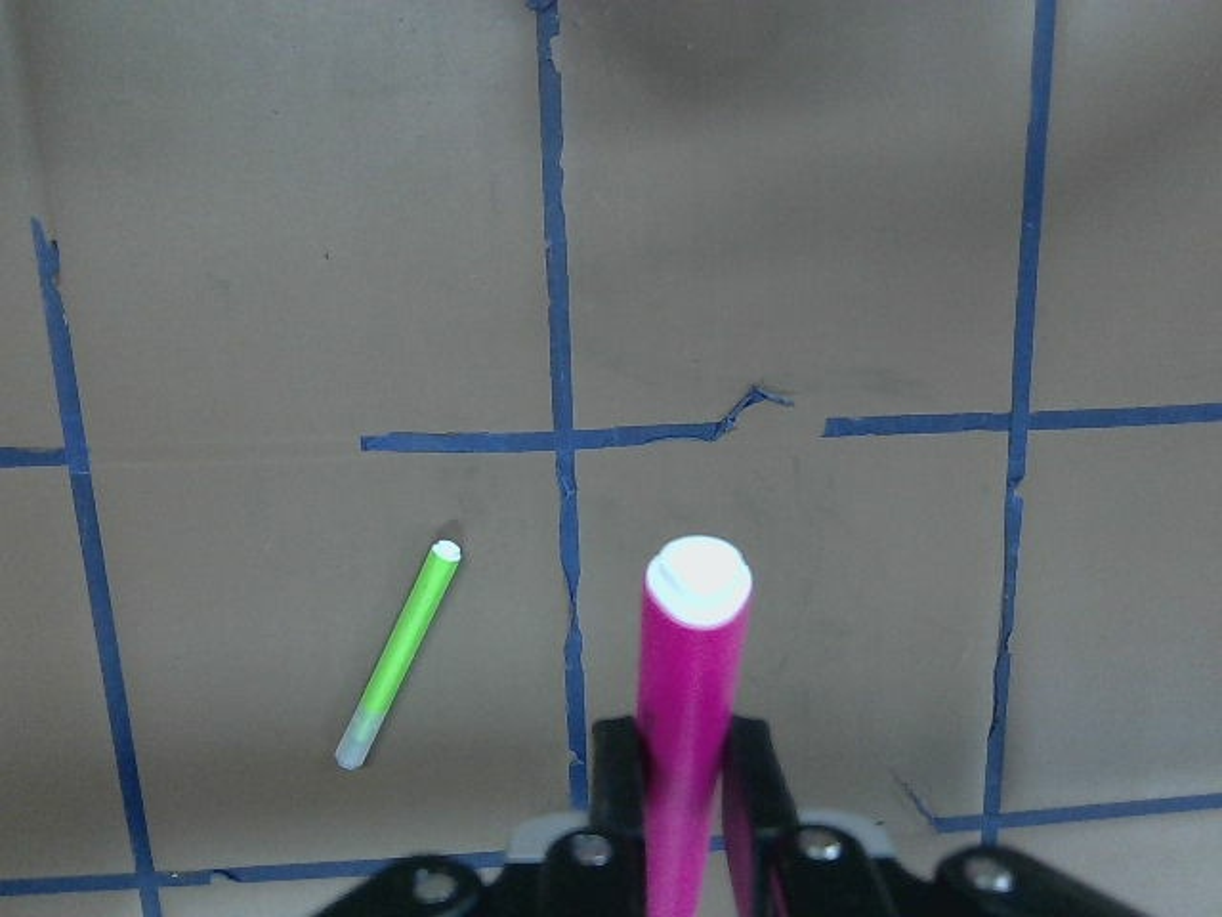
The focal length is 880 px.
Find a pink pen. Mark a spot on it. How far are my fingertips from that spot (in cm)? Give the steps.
Where the fingertips would meet: pixel (681, 785), depth ≈ 16.0 cm
Pink pen: pixel (697, 583), depth ≈ 12.7 cm
Forward = object depth - fingertip depth = 12.7 - 16.0 = -3.3 cm
Right of the fingertips ≈ 0.0 cm
Down from the fingertips ≈ -4.1 cm
Total distance = √(forward² + right² + down²) = √((-3.3)² + 0.0² + (-4.1)²) = 5.3 cm
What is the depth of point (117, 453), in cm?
43.4
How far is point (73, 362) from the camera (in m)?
0.42
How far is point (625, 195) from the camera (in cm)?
42.6
